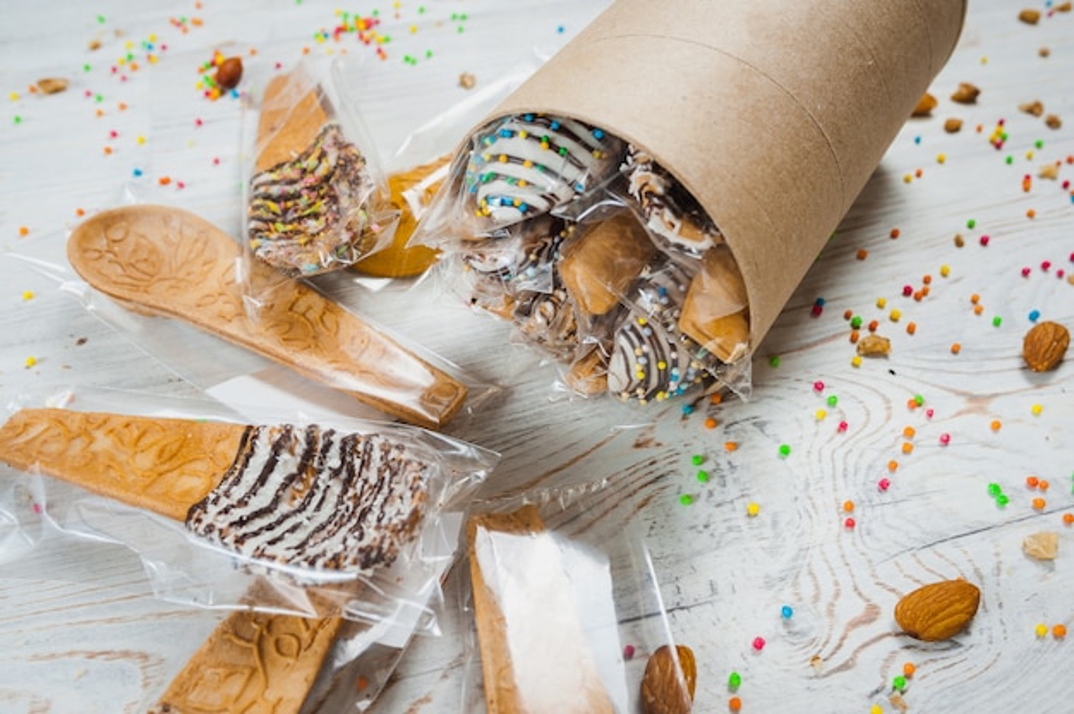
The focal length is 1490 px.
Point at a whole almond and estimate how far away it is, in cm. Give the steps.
Position in the image: (937, 610)
Edges: (898, 622), (980, 594)
Span in pixels = √((980 − 898)² + (622 − 594)²) = 87 px
Physical span ≈ 2.2 cm
Distance = focal length × physical span ÷ span in pixels = 1490 × 2.2 ÷ 87 = 37.7 cm
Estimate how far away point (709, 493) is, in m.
0.407
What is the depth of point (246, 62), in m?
0.518
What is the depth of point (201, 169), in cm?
48.7
